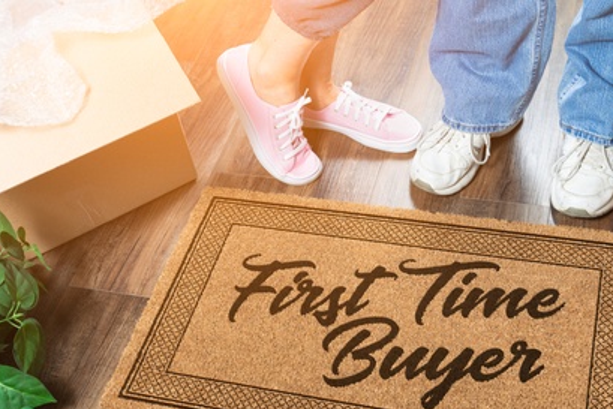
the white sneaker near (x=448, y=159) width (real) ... 0.11 meters
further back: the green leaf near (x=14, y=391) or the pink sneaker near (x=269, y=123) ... The pink sneaker
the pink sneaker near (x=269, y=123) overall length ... 0.25 meters
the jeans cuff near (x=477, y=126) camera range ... 2.01 meters
